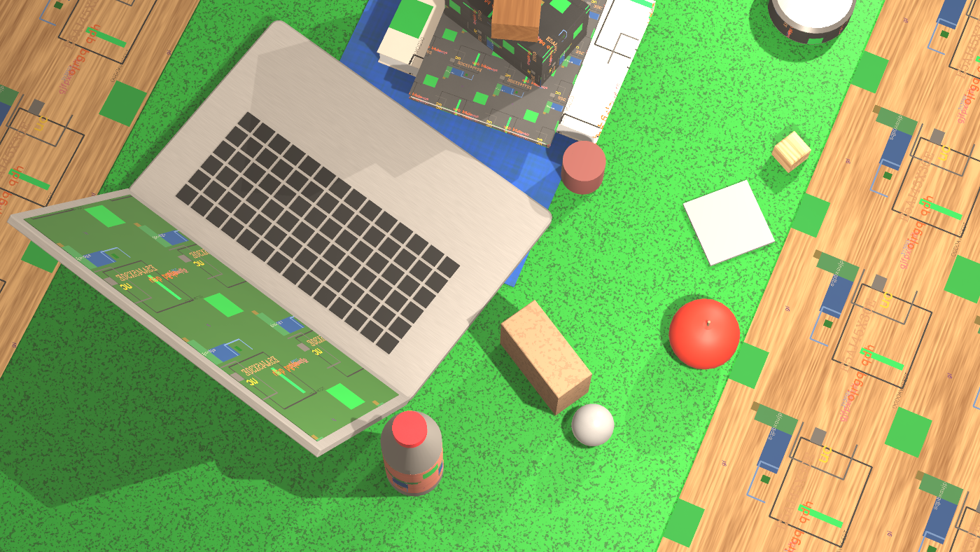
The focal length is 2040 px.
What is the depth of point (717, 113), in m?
2.021
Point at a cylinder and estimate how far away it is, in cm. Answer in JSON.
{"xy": [583, 167], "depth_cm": 196.1}
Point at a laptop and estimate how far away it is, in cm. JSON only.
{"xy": [302, 242], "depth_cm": 196.4}
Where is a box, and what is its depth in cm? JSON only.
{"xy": [544, 357], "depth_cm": 187.2}
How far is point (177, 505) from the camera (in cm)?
189.7
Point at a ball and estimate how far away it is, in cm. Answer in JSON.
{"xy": [592, 424], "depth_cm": 188.3}
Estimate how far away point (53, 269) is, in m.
2.762
